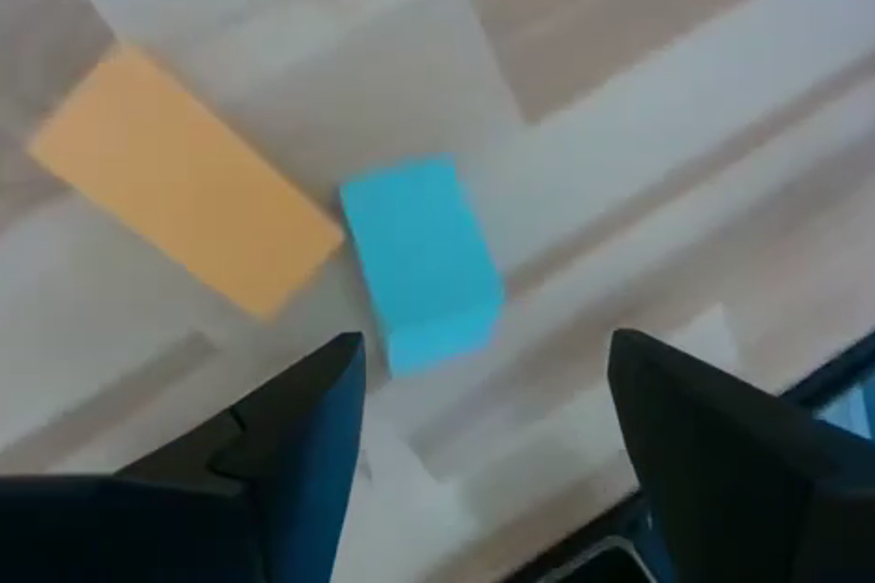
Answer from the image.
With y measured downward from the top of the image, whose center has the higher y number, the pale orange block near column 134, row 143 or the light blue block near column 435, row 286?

the light blue block

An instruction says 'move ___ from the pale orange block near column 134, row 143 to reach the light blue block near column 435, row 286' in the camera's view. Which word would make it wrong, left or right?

left

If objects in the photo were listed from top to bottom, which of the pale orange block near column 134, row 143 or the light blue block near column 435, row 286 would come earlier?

the pale orange block

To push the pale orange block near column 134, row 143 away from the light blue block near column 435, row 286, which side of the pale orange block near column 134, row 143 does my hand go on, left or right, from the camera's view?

right

